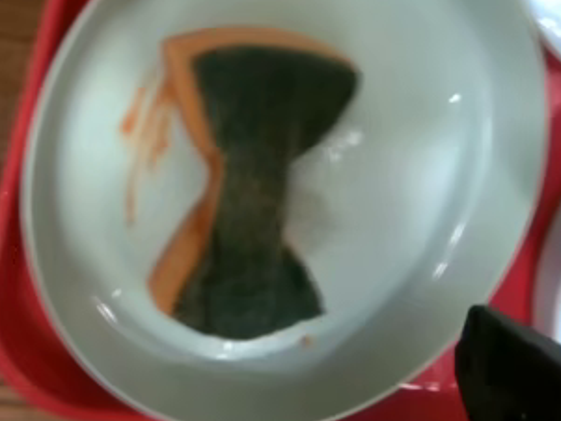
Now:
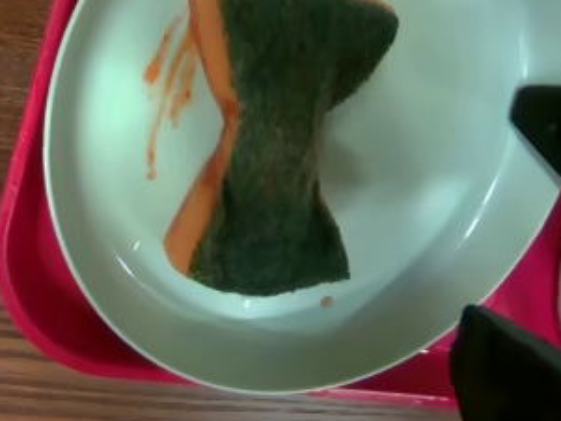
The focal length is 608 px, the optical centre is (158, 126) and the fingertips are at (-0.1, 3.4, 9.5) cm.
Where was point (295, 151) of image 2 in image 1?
[270, 201]
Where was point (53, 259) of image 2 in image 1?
[35, 306]
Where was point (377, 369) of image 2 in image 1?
[358, 406]
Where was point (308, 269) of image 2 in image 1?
[285, 309]
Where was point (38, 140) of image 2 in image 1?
[18, 193]
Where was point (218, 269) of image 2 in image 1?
[202, 310]
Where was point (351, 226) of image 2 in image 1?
[329, 265]
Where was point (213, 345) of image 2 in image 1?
[196, 387]
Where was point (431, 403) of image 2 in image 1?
out of view
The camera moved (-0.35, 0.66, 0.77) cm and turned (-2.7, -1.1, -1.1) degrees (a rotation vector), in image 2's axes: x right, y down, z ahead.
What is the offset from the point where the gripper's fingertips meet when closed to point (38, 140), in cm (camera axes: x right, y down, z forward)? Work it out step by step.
Same point in image 1: (18, 193)
Lens distortion: small
Corrected for the turn = (18, 193) rotated by (2.7, 1.1, 1.1) degrees = (30, 161)
Disparity in y = 161 - 140 = 21 px
Pixels from centre = 161 - 126 = 35 px
Depth = (focal length * move down - pixels from centre * move ahead) / disparity = (608 * 0.66 - 35 * 0.77) / 21 = (401.28 - 26.95) / 21 = 374.33 / 21 = 17.8 cm
Right of the camera = (x - centre x) * depth / focal length = (38 - 158) * 17.8 / 608 = -3.5 cm
Down from the camera = (y - centre y) * depth / focal length = (140 - 126) * 17.8 / 608 = 0.4 cm
From the fingertips = (right, down, depth) - fingertips = (-3.5, 0.4, 17.8) - (-0.1, 3.4, 9.5) = (-3.4, -3.0, 8.3) cm
Is that point where the fingertips would close? no
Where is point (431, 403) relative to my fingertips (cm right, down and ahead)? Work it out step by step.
Same point in image 1: out of view, so can't triangulate
Depth by eye ≈ 24.1 cm
Right of the camera ≈ 11.0 cm
Down from the camera ≈ 11.1 cm
From the fingertips = (right, down, depth) - fingertips = (11.0, 11.1, 24.1) - (-0.1, 3.4, 9.5) = (11.1, 7.7, 14.6) cm
Is that point where the fingertips would close? no
